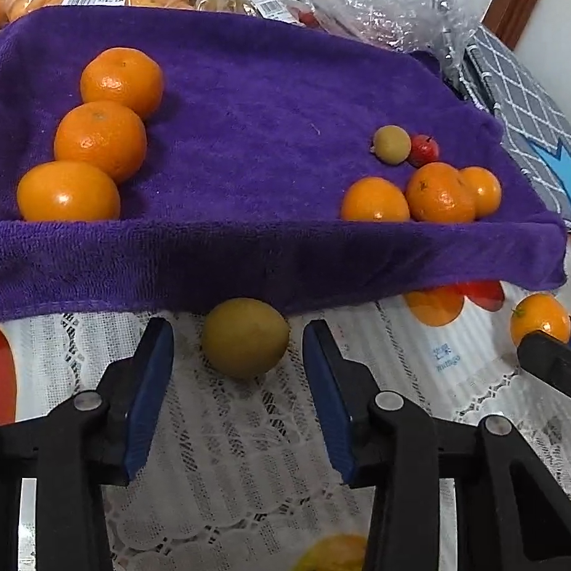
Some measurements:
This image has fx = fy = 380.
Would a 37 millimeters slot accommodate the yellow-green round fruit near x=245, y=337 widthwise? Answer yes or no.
yes
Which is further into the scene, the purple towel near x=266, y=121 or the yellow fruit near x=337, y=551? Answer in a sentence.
That's the purple towel.
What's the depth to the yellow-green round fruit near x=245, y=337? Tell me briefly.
Roughly 110 millimeters from the viewpoint.
